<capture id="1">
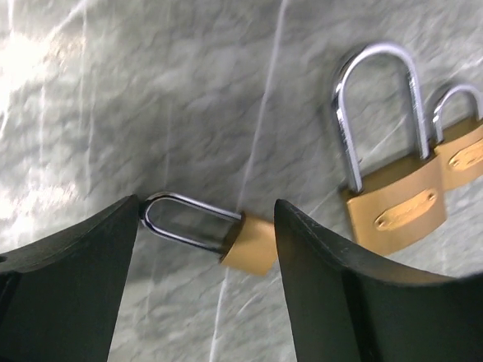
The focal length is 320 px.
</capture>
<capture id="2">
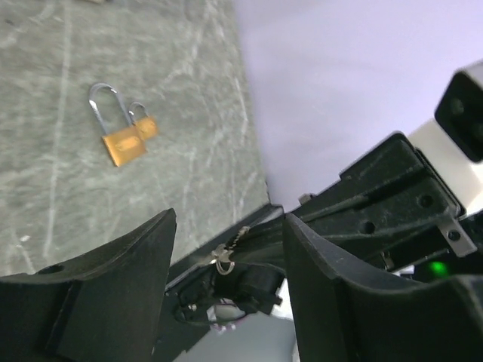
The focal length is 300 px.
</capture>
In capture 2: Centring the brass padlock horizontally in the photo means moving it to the right.
